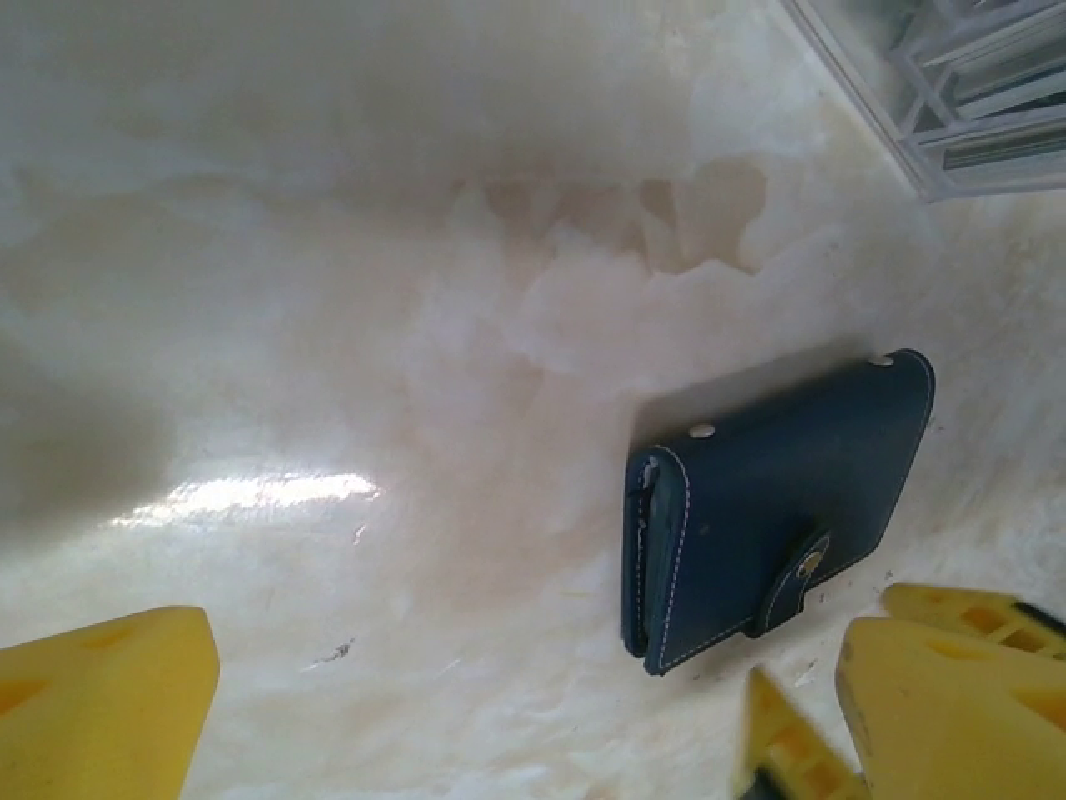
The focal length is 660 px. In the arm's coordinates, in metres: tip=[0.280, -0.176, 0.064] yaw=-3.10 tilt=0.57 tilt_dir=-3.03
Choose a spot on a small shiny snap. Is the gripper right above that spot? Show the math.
Small shiny snap: pixel (811, 559)
Going straight down, the gripper lands at: (390, 486)
Error right in the picture ≈ 0.121 m
Error up in the picture ≈ -0.052 m
Picture right, in the arm's axes = (cos(yaw), sin(yaw)) = (cos(-3.10), sin(-3.10)) = (-0.999, -0.042)
Picture up, in the arm's axes = (-sin(yaw), cos(yaw)) = (0.042, -0.999)
Move = error right * picture right + error up * picture up = 0.121 * (-0.999, -0.042) + (-0.052) * (0.042, -0.999) = (-0.123, 0.047) m
New position = tip + move = (0.280, -0.176) + (-0.123, 0.047) = (0.157, -0.129) m
Distance to move = sqrt((-0.123)^2 + 0.047^2) = 0.132 m
Lined up (within 0.02 m)? 0.132 >= 0.02, so no
